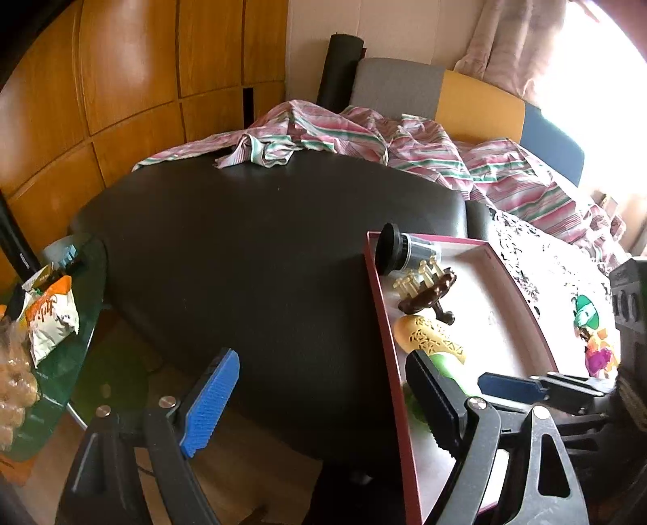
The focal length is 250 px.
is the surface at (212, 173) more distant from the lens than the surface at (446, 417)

yes

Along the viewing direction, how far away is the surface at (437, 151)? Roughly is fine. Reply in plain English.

615 millimeters, roughly.

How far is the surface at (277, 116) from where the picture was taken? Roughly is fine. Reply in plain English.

Roughly 634 millimeters.

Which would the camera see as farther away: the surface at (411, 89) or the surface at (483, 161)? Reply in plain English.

The surface at (411, 89) sits farther back.

